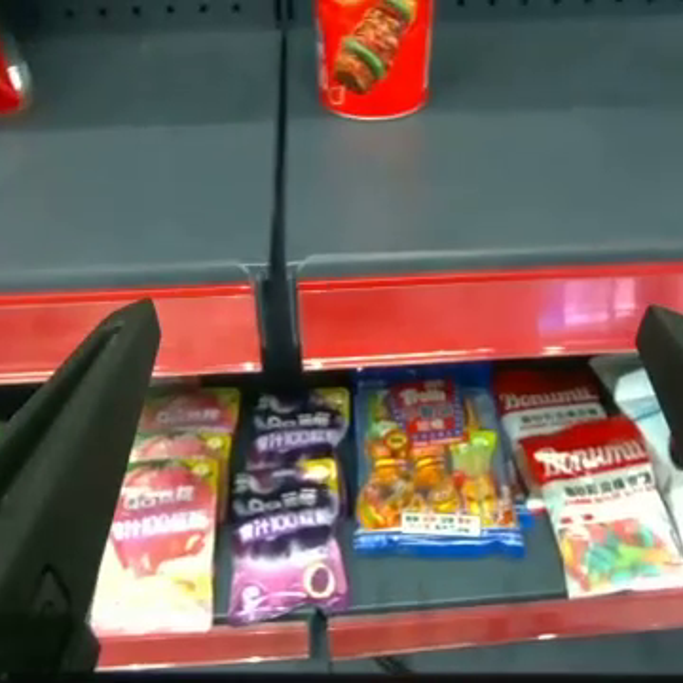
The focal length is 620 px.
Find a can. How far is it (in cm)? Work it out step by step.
Position in the image: (370, 31)
Edges: (319, 59), (427, 59)
Size in the image = 427 - 319 = 108 px
Actual size ≈ 6.1 cm
Depth = focal length * actual size / size in the image = 620 * 6.1 / 108 = 35.0 cm
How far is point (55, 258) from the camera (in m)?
0.276
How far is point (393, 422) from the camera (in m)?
0.668
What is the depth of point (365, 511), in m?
0.605
